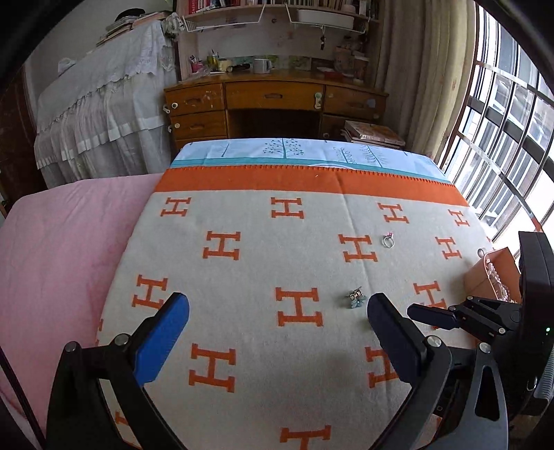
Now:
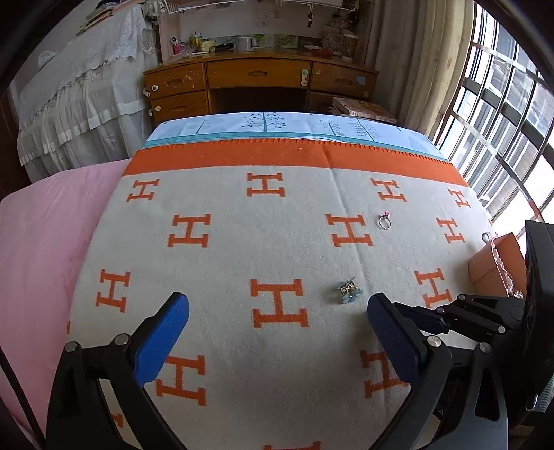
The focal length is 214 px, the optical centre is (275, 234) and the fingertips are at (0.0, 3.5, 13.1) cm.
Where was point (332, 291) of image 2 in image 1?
[342, 298]
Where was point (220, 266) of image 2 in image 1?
[249, 276]
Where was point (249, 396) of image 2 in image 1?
[272, 384]
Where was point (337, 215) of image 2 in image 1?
[347, 235]
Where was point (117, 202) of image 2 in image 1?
[150, 216]
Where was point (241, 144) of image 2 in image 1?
[264, 169]
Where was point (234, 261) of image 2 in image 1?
[262, 272]
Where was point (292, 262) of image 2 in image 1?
[310, 273]
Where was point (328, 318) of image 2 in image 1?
[338, 319]
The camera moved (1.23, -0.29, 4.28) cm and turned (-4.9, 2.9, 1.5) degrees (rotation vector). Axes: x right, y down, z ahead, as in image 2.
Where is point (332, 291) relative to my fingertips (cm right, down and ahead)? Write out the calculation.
Match in image 1: (342, 298)
Lens distortion: too large to triangulate
Estimated depth ≈ 18.5 cm
Right of the camera ≈ 5.1 cm
Down from the camera ≈ 5.2 cm
Offset = (right, down, depth) − fingertips = (5.1, 5.2, 18.5) − (0.0, 3.5, 13.1) = (5.1, 1.7, 5.4) cm
Would closing now pinch that exact spot? no
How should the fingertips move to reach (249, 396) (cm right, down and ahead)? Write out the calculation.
Match in image 1: (272, 384)
Lens distortion: too large to triangulate
Estimated depth ≈ 13.0 cm
Right of the camera ≈ -2.1 cm
Down from the camera ≈ 12.6 cm
Offset = (right, down, depth) − fingertips = (-2.1, 12.6, 13.0) − (0.0, 3.5, 13.1) = (-2.1, 9.1, -0.1) cm
Would closing now pinch that exact spot? no
